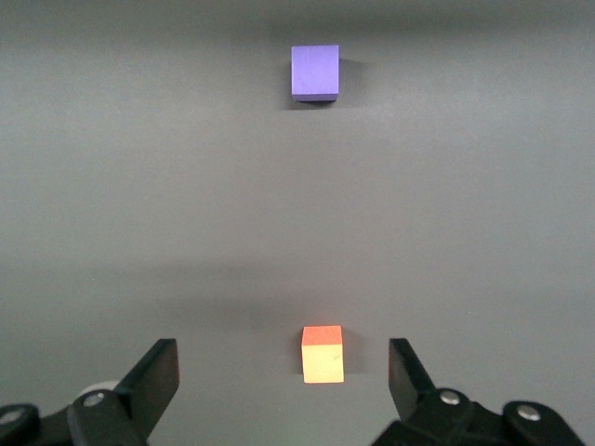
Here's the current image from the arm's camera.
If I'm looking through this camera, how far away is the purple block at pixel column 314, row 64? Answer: 46.2 centimetres
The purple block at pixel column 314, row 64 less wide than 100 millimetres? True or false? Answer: True
